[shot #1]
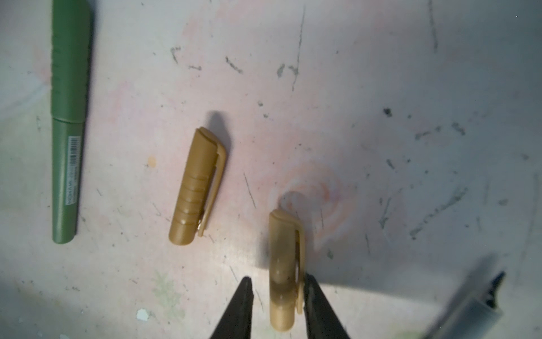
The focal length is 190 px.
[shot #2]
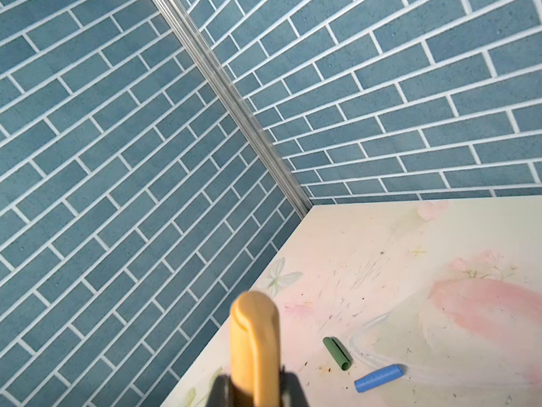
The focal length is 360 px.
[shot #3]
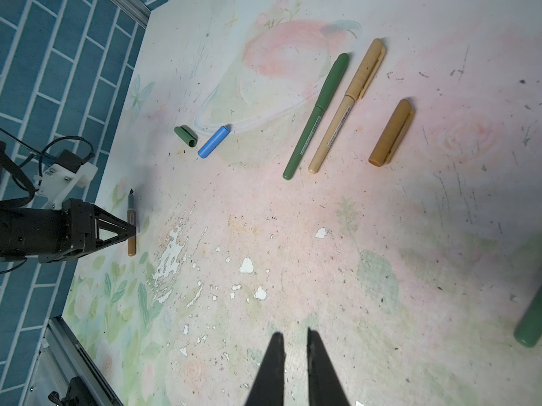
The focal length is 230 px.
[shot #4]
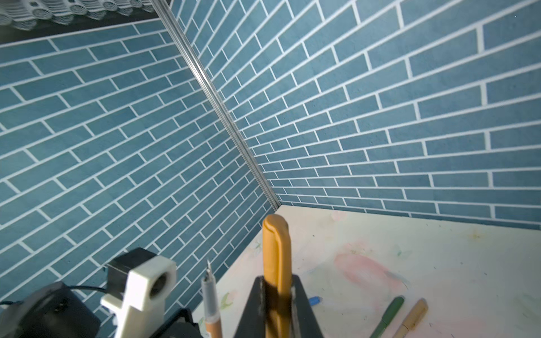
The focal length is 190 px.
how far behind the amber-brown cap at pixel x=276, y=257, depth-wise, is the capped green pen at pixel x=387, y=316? 28.6cm, approximately.
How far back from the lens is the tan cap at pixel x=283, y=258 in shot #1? 9.2cm.
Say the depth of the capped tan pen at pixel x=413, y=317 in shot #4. Close to 34.8cm.
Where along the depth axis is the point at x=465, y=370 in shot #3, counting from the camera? Roughly 14.3cm.
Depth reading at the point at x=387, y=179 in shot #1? The point at x=387, y=179 in shot #1 sits about 8.3cm away.
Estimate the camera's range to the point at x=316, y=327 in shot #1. It's 6.7cm away.
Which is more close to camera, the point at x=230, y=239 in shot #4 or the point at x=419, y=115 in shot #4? Closer: the point at x=419, y=115 in shot #4
